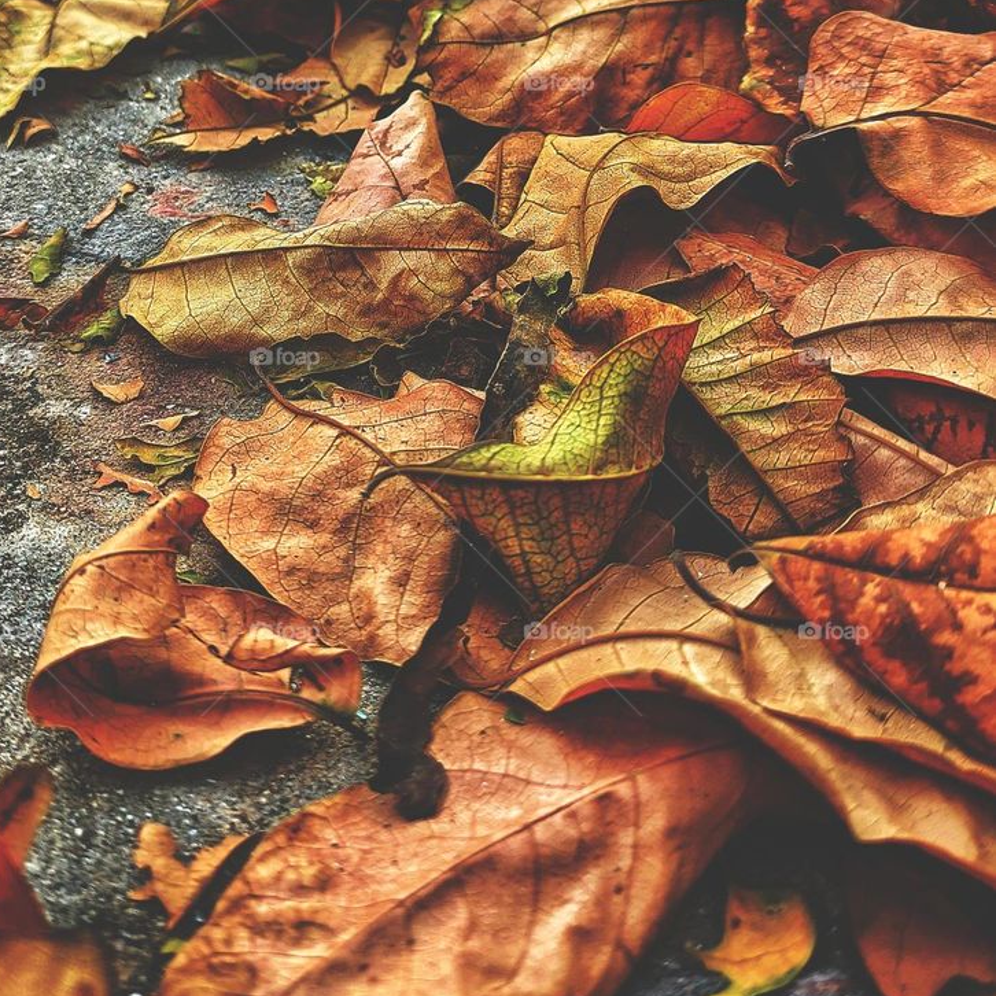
the decaying leaf with dark spot at pixel (174, 655) broader than 2.4 centimeters
(yes/no) yes
